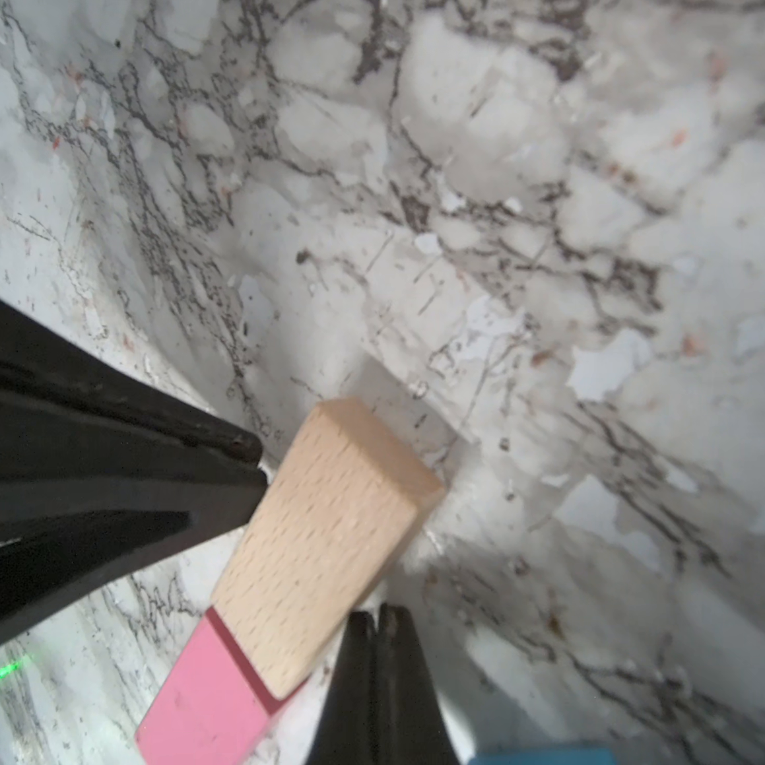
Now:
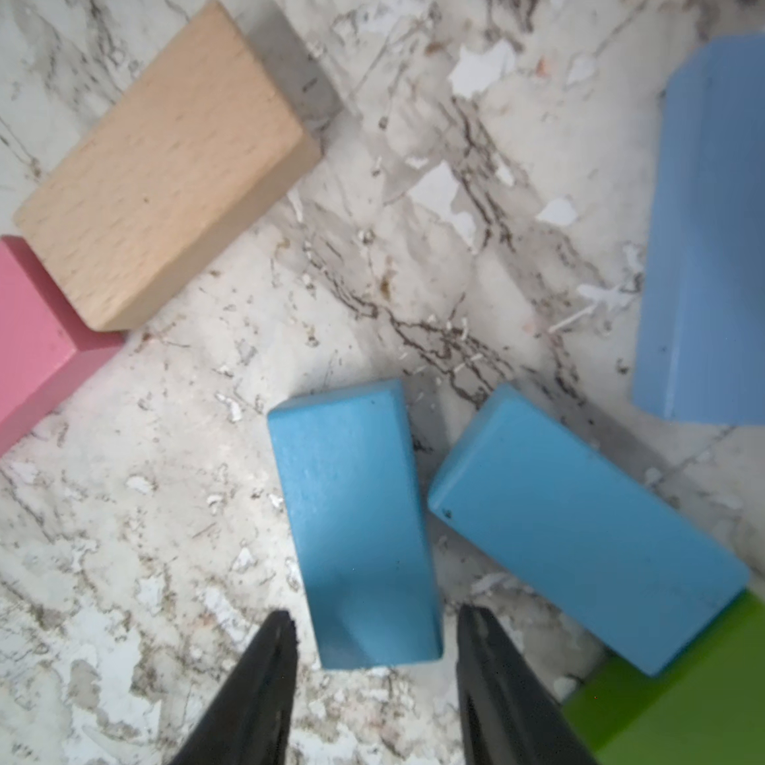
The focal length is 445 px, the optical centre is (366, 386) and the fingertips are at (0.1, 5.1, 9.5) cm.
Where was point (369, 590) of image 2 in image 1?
out of view
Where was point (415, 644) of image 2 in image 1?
out of view
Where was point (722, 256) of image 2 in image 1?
out of view
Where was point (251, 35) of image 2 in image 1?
[358, 391]
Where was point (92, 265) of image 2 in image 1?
[267, 640]
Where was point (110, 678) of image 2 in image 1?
out of view
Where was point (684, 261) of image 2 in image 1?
out of view
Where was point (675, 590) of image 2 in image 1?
out of view
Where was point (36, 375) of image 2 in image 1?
[243, 735]
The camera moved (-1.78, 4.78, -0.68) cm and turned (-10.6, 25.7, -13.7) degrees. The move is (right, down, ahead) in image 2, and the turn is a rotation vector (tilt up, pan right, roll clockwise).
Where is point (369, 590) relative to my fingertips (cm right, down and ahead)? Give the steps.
Match in image 1: out of view, so can't triangulate
Depth ≈ 9.7 cm
Right of the camera ≈ 0.1 cm
Down from the camera ≈ 4.2 cm
From the fingertips = (right, down, depth) - fingertips = (0.1, 4.2, 9.7) - (0.1, 5.1, 9.5) = (0.0, -0.9, 0.2) cm
Between the fingers? maybe
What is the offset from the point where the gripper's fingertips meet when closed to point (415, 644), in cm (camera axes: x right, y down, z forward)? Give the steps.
Match in image 1: out of view, so can't triangulate
Depth ≈ 9.7 cm
Right of the camera ≈ 1.1 cm
Down from the camera ≈ 5.3 cm
From the fingertips = (right, down, depth) - fingertips = (1.1, 5.3, 9.7) - (0.1, 5.1, 9.5) = (1.0, 0.2, 0.2) cm
Between the fingers? yes
